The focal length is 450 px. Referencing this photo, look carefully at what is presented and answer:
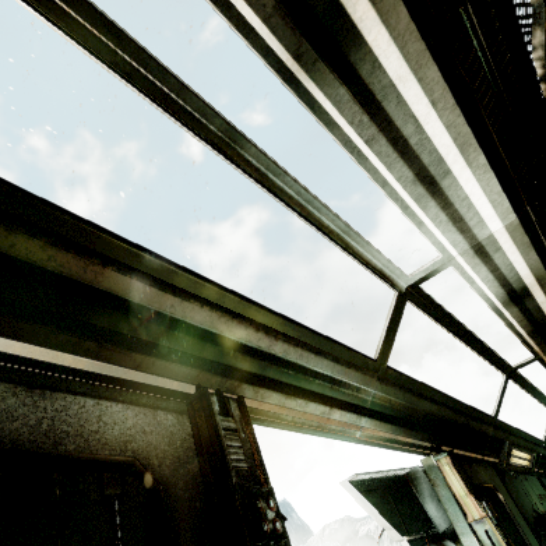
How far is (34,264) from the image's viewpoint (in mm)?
1560

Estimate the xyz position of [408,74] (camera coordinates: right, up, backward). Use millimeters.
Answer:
(615, 926, -2303)

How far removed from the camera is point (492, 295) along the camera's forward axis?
177 inches

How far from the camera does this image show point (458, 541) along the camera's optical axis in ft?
16.0

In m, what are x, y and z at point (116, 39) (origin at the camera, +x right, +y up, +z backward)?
(-0.61, 0.89, -1.70)

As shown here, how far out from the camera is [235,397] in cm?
248

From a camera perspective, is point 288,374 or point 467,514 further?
point 467,514

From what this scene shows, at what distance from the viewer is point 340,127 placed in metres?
2.40

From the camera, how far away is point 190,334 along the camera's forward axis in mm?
2180

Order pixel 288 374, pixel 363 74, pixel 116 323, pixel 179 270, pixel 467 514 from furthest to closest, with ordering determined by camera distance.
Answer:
pixel 467 514
pixel 288 374
pixel 363 74
pixel 179 270
pixel 116 323

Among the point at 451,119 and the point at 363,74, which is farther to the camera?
the point at 451,119

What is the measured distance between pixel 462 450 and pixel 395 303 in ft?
9.52

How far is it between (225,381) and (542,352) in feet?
17.5

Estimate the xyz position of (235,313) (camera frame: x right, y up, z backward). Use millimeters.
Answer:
(-216, -226, -2402)

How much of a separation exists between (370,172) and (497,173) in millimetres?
937

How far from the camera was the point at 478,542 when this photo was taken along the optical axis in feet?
14.7

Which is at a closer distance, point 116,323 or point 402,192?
point 116,323

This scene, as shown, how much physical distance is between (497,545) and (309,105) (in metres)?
4.32

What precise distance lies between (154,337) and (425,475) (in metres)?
4.40

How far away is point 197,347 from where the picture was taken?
7.29 feet

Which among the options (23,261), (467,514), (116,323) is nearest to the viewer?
(23,261)

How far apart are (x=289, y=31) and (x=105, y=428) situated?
179 centimetres

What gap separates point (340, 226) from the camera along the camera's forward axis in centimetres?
300
